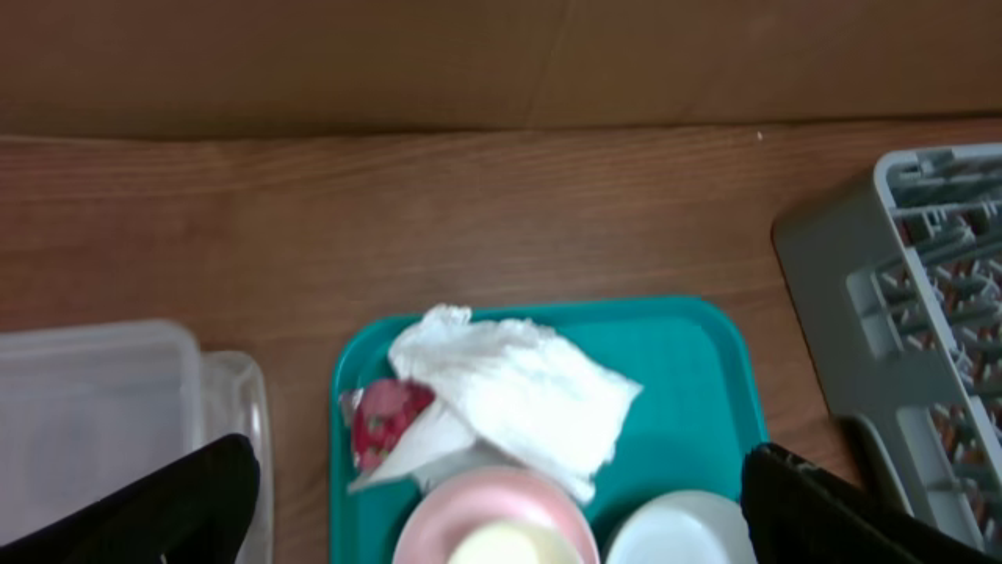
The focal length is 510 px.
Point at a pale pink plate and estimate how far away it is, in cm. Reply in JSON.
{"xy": [489, 494], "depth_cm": 29.9}
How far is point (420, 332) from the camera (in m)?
0.329
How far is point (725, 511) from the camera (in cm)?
31.6
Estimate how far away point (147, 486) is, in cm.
7.0
